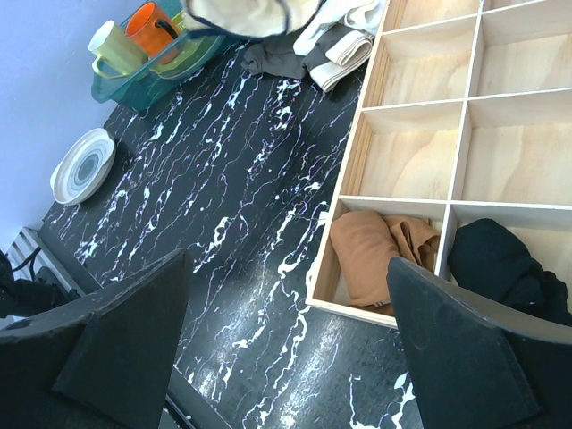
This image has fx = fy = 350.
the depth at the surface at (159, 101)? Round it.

74 centimetres

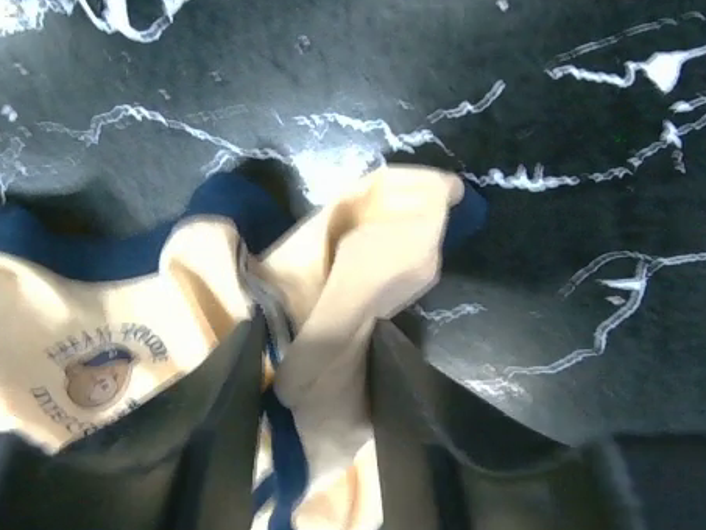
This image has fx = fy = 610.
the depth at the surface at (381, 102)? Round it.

16 centimetres

